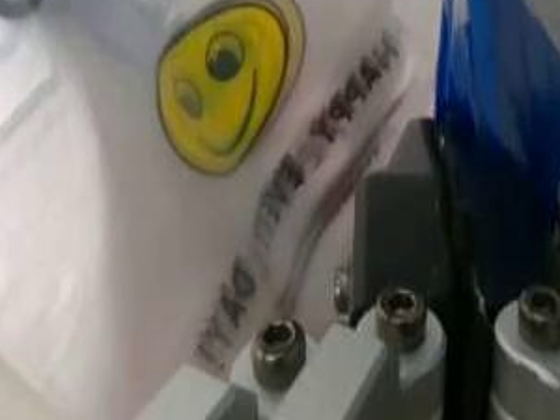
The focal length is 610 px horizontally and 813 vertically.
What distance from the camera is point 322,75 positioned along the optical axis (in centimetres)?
36.7

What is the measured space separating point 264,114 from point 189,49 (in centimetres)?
5.0

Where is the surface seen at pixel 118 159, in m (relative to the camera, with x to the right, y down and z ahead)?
(-0.066, -0.016, 0.270)

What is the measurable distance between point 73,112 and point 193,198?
2.36 inches

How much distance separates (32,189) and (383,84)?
21.5 centimetres

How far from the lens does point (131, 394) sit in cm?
24.0

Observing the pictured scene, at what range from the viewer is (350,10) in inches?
14.59

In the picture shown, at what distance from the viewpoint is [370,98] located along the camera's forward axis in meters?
0.377

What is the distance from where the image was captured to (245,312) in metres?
0.295

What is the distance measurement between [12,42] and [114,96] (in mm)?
44

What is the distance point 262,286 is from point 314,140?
8.7cm

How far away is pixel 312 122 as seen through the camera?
1.203 feet

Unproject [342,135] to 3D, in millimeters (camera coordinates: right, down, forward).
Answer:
(40, -34, 372)

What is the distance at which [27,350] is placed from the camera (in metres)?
0.228

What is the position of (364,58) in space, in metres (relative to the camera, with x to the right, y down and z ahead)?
(0.054, -0.071, 0.375)

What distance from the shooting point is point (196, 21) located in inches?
13.55

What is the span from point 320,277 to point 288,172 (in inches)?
1.96

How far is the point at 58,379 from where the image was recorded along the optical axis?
0.751 ft

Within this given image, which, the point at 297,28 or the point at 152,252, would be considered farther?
the point at 297,28

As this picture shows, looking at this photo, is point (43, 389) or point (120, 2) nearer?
point (43, 389)
